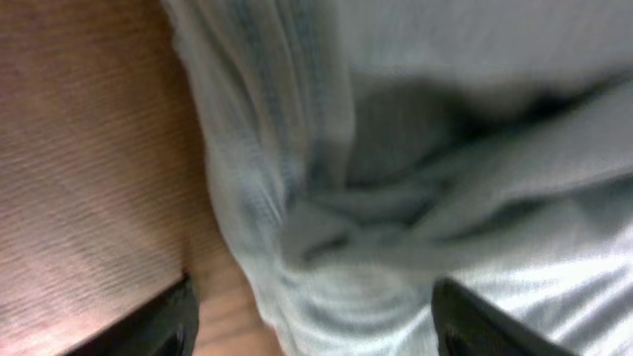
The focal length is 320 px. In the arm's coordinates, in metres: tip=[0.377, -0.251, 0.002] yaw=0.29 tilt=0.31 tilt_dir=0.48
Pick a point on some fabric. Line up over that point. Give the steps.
Fabric: at (416, 122)
Where the gripper would land: (314, 292)
Offset right in the image ≈ 0.025 m
Offset up in the image ≈ 0.050 m
Image right, in the arm's axes = (cos(yaw), sin(yaw)) = (cos(0.29), sin(0.29)) = (0.958, 0.286)
Image up, in the arm's axes = (-sin(yaw), cos(yaw)) = (-0.286, 0.958)
Move = offset right × image right + offset up × image up = 0.025 × (0.958, 0.286) + 0.050 × (-0.286, 0.958) = (0.010, 0.055) m
Target = tip + move = (0.377, -0.251) + (0.010, 0.055) = (0.387, -0.196) m
Distance to move = √(0.010² + 0.055²) = 0.056 m
Lined up before the move (within 0.02 m)? 0.056 ≥ 0.02, so no
